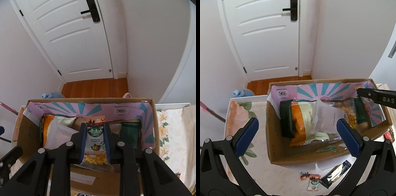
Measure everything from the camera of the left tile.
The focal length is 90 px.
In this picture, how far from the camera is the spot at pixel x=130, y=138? 0.196 m
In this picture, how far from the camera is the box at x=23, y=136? 0.178 m
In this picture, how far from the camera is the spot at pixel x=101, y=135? 0.111 m
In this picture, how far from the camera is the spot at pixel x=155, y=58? 0.242 m
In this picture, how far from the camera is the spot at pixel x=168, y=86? 0.183 m
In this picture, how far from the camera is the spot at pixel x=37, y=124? 0.235 m
